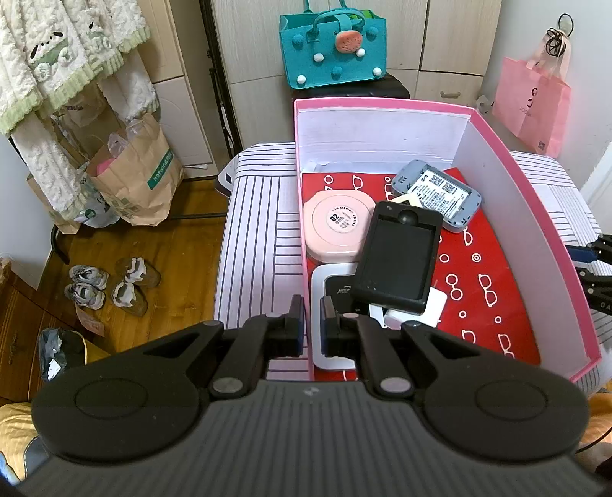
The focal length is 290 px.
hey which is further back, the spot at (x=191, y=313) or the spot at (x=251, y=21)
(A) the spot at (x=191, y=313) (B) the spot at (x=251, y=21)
(A) the spot at (x=191, y=313)

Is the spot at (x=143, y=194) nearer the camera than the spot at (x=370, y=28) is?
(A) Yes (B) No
(B) No

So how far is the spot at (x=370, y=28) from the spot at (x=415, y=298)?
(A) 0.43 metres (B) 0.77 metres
(B) 0.77 metres

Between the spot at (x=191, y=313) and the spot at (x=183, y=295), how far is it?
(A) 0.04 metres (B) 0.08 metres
(B) 0.08 metres

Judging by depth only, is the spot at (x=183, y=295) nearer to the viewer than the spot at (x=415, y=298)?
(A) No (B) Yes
(A) No

